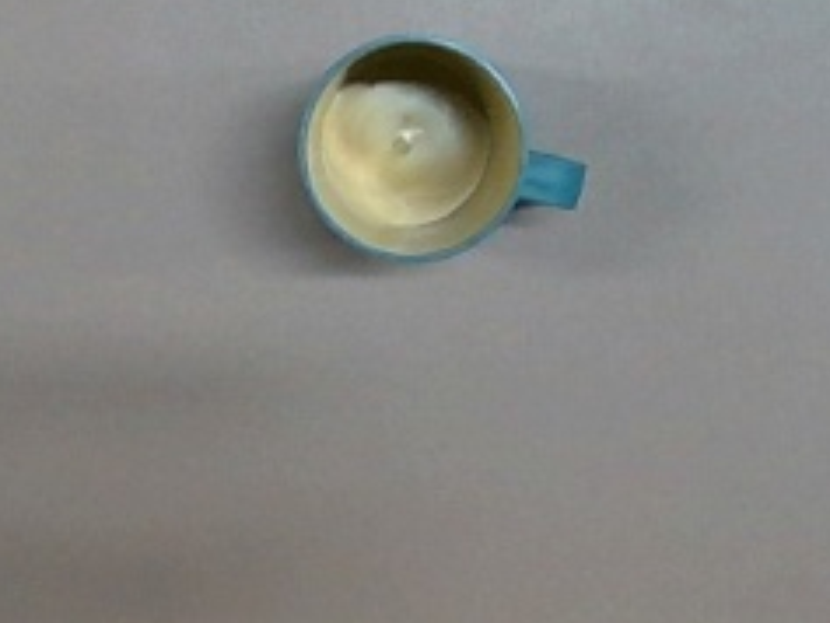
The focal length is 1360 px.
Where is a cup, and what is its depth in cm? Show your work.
Position in the image: (422, 159)
Endpoints: (306, 190), (521, 106)
Size in pixels = sqrt((521 - 306)^2 + (190 - 106)^2) = 231 px
Physical size ≈ 9.7 cm
Distance from the camera = focal length * physical size / size in pixels = 1360 * 9.7 / 231 = 57.1 cm
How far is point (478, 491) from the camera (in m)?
0.626
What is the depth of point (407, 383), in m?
0.616
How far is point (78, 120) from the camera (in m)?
0.598
